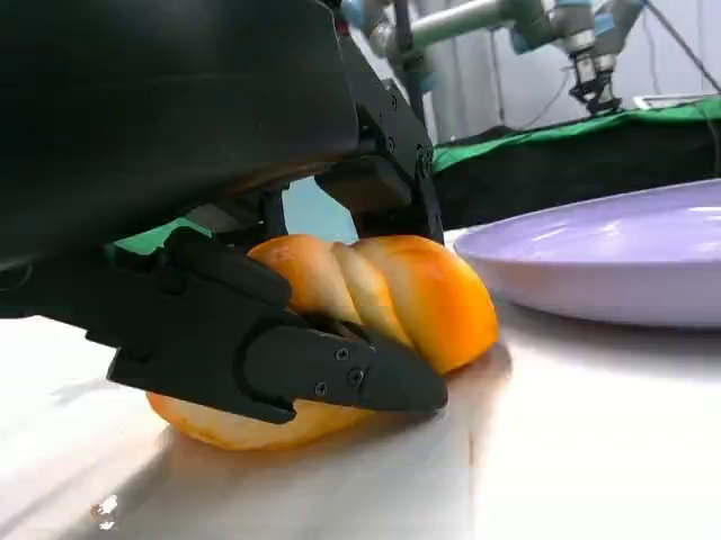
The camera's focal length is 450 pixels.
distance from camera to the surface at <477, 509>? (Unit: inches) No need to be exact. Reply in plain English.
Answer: The surface at <477, 509> lies at roughly 4 inches from the camera.
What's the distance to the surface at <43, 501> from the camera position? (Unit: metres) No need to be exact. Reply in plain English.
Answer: The camera sees the surface at <43, 501> at a depth of 0.12 metres.
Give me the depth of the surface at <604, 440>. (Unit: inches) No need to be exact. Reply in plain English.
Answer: In this image, the depth of the surface at <604, 440> is roughly 4 inches.
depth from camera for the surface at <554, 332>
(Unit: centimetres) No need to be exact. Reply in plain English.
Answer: From where the picture was taken, the surface at <554, 332> is about 17 centimetres away.
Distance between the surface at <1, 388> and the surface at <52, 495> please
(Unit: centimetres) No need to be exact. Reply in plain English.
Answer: The surface at <1, 388> and the surface at <52, 495> are 16 centimetres apart.
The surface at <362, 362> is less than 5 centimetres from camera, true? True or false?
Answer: false
